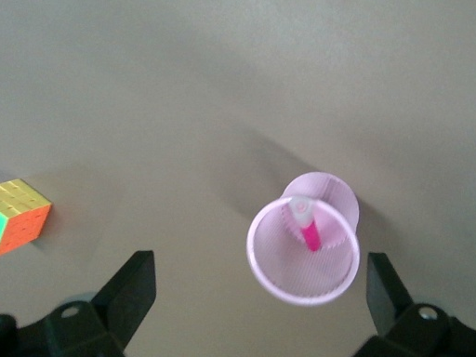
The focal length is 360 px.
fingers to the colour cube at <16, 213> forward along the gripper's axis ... 249mm
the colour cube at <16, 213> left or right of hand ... left
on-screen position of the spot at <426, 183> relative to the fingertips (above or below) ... above
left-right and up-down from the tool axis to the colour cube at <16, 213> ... left 302mm / down 48mm
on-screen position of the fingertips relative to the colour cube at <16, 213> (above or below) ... below
